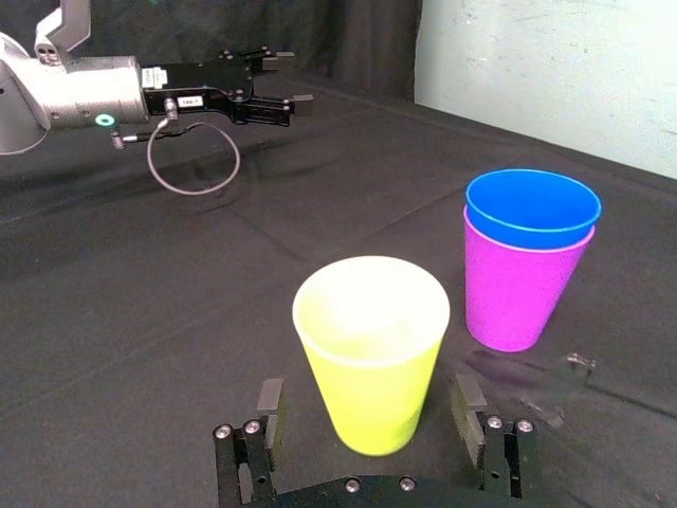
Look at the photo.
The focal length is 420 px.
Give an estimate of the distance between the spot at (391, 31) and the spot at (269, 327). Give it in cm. Close to 76.0 cm.
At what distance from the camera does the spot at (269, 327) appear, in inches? 10.9 in from the camera.
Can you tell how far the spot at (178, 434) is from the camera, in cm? Close to 21.8 cm.
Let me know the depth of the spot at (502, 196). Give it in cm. About 23.8 cm.
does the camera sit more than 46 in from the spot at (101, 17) no
